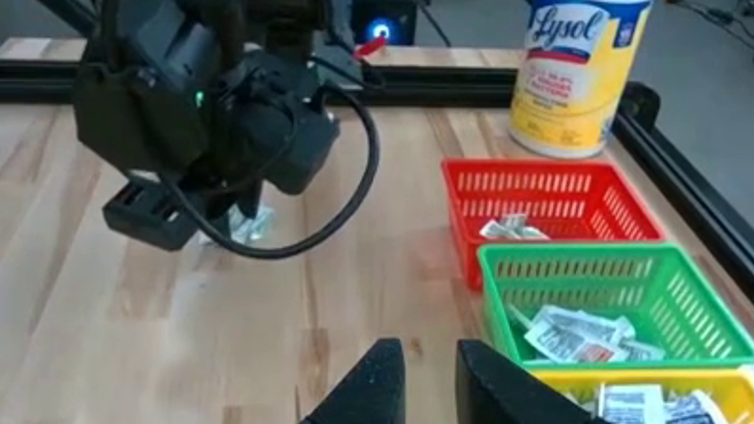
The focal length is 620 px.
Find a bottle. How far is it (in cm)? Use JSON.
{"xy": [588, 35], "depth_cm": 56.2}
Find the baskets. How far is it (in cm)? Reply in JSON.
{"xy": [552, 205], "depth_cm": 54.5}
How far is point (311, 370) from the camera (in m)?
0.407
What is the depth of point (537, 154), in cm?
64.6
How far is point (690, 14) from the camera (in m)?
4.105
